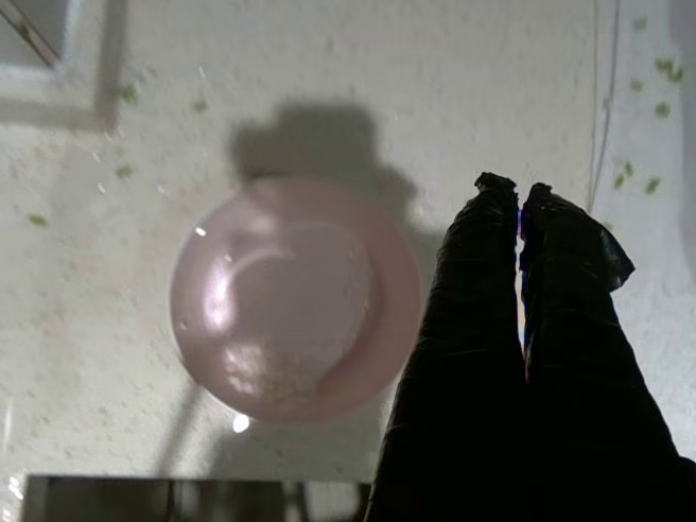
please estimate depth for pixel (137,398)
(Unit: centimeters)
approx. 38.1 centimeters

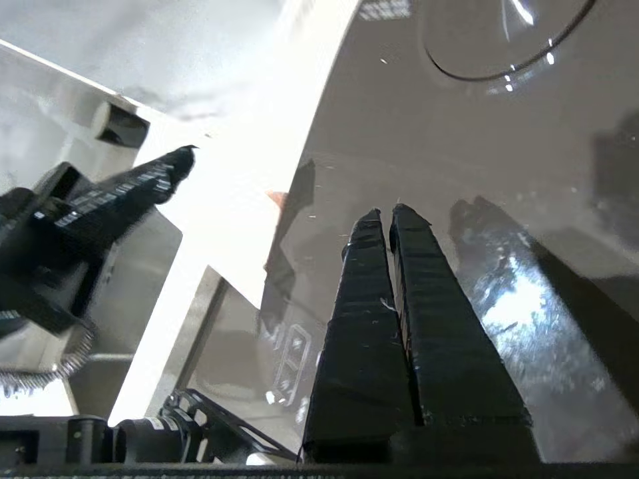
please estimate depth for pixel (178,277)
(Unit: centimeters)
approx. 76.9 centimeters

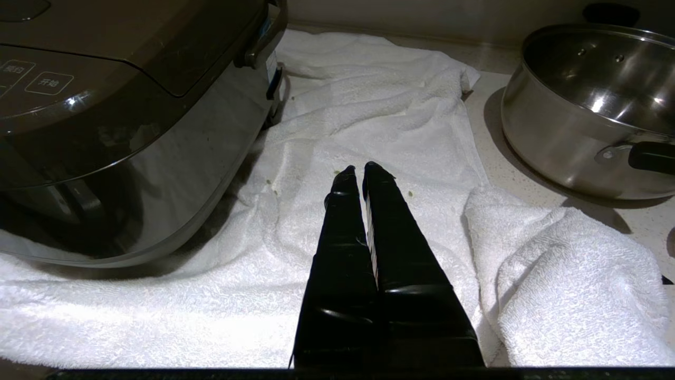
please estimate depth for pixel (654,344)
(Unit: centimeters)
approx. 23.7 centimeters

